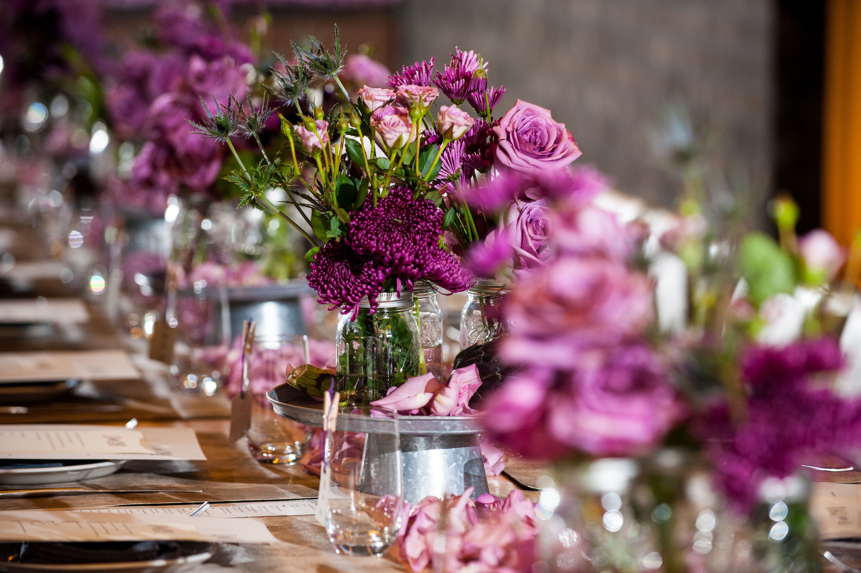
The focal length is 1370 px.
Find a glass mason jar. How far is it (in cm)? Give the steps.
Location: (377, 350)
Edge pixels: (350, 408), (405, 291)
Size in pixels = sqrt((405 - 350)^2 + (408 - 291)^2) = 129 px
True size ≈ 12.7 cm
Distance = focal length * true size / size in pixels = 1370 * 12.7 / 129 = 134.9 cm
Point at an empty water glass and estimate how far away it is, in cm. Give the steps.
Location: (364, 482)
Edge pixels: (361, 555), (366, 415)
Size in pixels = sqrt((366 - 361)^2 + (555 - 415)^2) = 140 px
True size ≈ 12.4 cm
Distance = focal length * true size / size in pixels = 1370 * 12.4 / 140 = 121.3 cm
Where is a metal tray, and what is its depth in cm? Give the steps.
Location: (368, 423)
Edge pixels: (269, 401), (481, 430)
Size in pixels = sqrt((481 - 269)^2 + (430 - 401)^2) = 214 px
True size ≈ 19.6 cm
Distance = focal length * true size / size in pixels = 1370 * 19.6 / 214 = 125.5 cm
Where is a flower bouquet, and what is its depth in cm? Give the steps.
Location: (385, 190)
Edge pixels: (349, 400), (408, 66)
Size in pixels = sqrt((408 - 349)^2 + (400 - 66)^2) = 339 px
True size ≈ 32.6 cm
Distance = focal length * true size / size in pixels = 1370 * 32.6 / 339 = 131.7 cm
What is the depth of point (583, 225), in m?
0.950
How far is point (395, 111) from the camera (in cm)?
130.1
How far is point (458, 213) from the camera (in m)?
1.345
